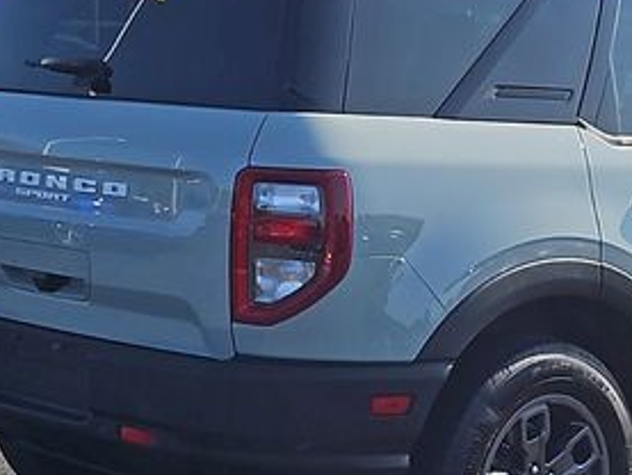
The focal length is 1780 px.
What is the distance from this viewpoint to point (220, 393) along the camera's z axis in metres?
4.41

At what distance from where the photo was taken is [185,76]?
15.5ft

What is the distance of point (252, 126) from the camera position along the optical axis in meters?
4.48

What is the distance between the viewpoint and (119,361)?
15.2ft

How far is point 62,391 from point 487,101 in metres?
1.38

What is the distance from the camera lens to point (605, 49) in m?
5.13

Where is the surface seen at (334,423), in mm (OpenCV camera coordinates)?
(45, 462, 4423)

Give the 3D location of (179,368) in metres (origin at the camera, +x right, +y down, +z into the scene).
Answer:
(-0.34, 0.33, 4.50)

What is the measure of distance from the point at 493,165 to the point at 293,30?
2.10ft

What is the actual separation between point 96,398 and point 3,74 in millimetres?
1148

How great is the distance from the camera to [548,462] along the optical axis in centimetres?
497

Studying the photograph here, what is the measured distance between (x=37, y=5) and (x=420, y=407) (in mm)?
1728

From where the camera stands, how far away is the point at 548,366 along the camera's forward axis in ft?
15.8

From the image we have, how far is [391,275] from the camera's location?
4466mm

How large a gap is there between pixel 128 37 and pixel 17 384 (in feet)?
3.28

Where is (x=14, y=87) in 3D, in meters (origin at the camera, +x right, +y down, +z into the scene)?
(-0.87, -0.43, 5.26)

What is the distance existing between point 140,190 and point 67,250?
33cm

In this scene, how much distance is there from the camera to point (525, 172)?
15.6 ft
